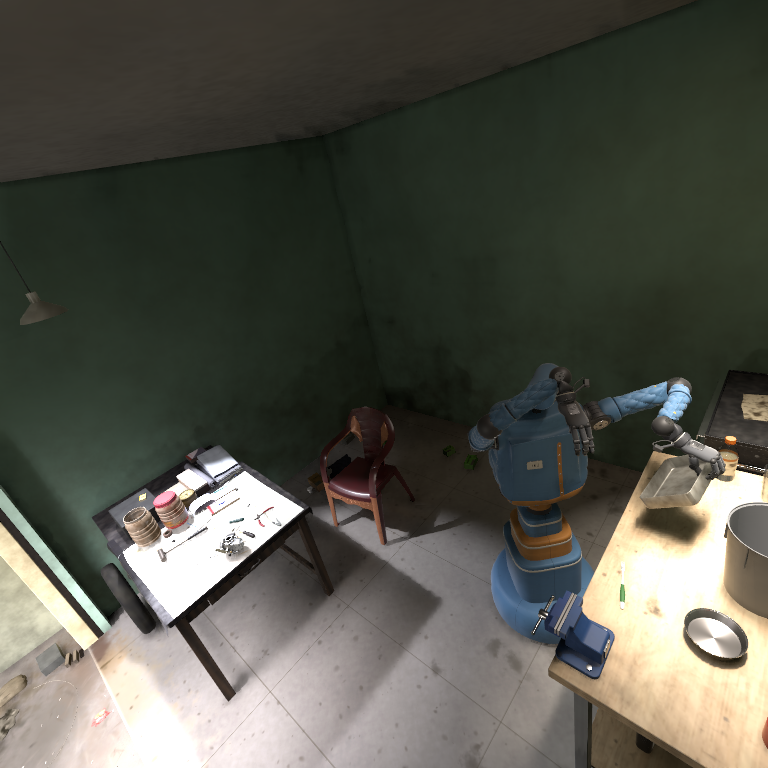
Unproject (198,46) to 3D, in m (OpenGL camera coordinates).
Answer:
(-0.459, 0.835, -1.044)

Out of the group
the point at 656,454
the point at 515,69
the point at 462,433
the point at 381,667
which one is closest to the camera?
the point at 656,454

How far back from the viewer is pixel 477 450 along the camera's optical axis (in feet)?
5.961

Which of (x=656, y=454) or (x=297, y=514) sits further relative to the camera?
(x=297, y=514)

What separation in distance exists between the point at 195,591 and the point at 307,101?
2.422 m

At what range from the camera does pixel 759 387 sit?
7.084 ft

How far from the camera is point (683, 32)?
1.931 m

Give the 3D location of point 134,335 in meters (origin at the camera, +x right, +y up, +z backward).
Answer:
(-1.653, 0.321, -2.796)

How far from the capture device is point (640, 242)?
7.964 ft

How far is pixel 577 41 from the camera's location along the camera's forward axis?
84.34 inches

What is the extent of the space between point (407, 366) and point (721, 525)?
295.3 centimetres

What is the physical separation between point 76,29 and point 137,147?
62.38 inches

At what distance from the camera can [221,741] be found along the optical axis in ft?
6.953

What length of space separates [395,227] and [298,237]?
0.827 metres

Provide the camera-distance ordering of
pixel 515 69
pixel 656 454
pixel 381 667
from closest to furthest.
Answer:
pixel 656 454, pixel 381 667, pixel 515 69

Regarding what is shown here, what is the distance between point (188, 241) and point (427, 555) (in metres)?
2.719

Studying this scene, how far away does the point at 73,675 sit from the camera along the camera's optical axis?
2.622m

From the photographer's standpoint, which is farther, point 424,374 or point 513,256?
point 424,374

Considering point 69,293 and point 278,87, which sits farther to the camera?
point 69,293

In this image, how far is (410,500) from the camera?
3338mm

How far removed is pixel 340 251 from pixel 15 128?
2730 millimetres

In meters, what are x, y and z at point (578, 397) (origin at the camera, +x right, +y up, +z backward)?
(1.454, -0.101, -3.154)

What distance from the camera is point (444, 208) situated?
3.156m
